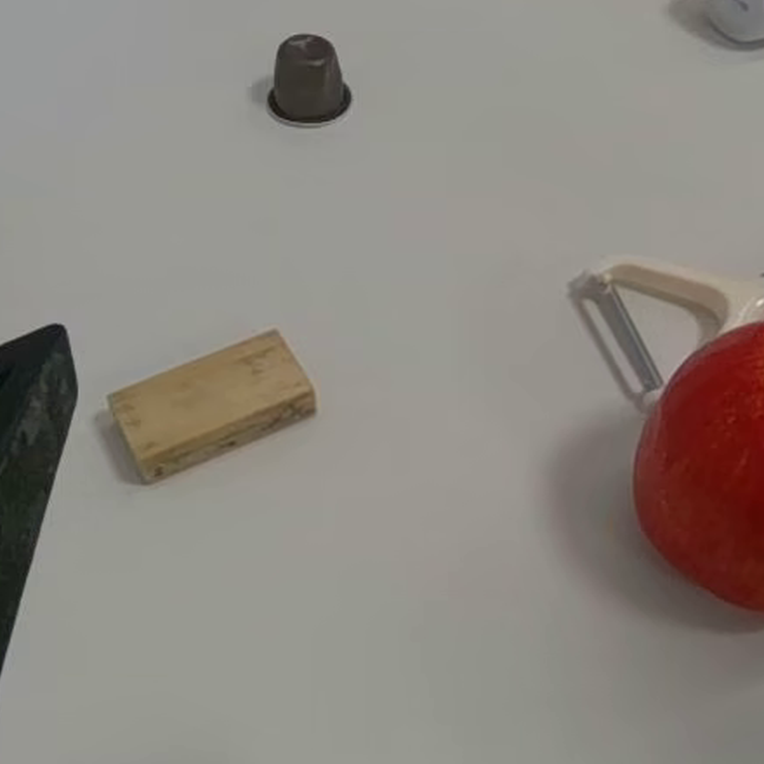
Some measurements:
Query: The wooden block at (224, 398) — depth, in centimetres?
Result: 35.4 centimetres
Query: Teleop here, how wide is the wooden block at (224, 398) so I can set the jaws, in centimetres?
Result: 3.2 centimetres
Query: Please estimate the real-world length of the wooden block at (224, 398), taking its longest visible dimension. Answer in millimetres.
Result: 60 millimetres
